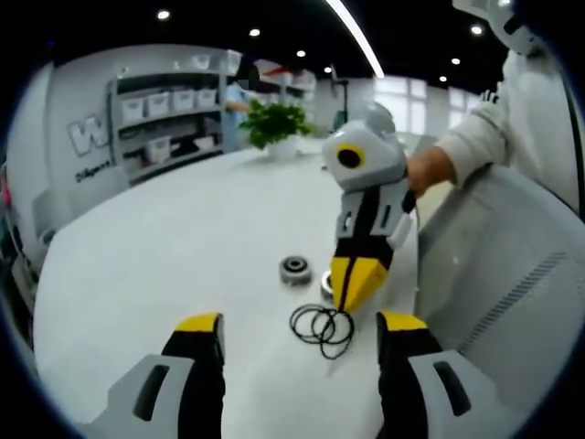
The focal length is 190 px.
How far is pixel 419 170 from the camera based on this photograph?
0.202 m

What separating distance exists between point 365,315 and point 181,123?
113.22 inches

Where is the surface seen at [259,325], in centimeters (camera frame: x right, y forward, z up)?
(-3.9, 18.4, -10.7)

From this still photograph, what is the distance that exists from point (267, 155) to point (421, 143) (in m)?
0.950

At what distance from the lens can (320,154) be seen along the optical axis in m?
1.075

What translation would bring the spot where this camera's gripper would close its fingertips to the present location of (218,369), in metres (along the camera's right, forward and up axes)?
(-0.040, -0.047, -0.011)

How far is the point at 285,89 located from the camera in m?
3.018

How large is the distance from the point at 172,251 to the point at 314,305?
0.262m

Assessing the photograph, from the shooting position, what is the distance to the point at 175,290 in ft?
0.716

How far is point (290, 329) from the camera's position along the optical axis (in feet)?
0.589

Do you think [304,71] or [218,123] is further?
[304,71]

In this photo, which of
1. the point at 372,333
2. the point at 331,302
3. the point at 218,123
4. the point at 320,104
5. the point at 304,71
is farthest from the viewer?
the point at 320,104

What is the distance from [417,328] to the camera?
0.247ft

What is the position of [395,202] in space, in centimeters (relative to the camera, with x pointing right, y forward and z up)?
(9.3, 16.4, 2.0)

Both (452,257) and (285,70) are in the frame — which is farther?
(285,70)

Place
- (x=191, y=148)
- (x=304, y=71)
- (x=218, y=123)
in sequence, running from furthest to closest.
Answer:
(x=304, y=71) → (x=218, y=123) → (x=191, y=148)

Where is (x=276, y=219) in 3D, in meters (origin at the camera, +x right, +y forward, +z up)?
(-0.039, 0.389, 0.011)

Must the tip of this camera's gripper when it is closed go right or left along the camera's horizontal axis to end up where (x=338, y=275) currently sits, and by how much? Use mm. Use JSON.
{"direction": "right", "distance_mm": 35}

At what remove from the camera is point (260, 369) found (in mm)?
139

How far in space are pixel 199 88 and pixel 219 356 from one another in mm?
3064

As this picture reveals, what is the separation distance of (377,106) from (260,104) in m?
0.827

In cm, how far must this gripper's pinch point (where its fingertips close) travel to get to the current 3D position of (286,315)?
9.2

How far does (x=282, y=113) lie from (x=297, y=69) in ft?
12.641

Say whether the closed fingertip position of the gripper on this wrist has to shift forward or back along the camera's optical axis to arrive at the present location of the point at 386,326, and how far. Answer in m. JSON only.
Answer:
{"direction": "back", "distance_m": 0.031}

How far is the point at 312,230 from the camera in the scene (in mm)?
345

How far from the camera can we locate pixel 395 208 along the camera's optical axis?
16.0 cm

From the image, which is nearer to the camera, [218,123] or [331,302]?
[331,302]
